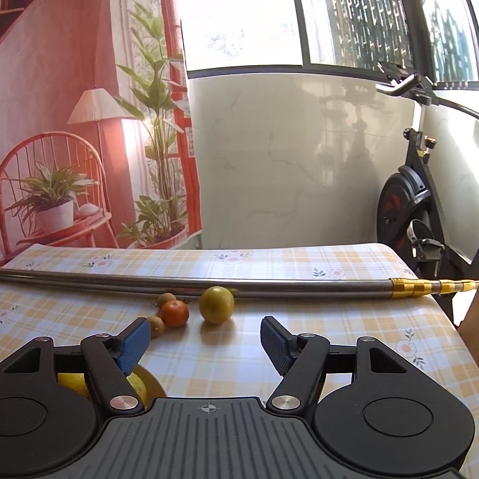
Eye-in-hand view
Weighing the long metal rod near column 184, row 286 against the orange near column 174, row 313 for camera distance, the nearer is the orange.
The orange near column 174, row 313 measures 37 millimeters across.
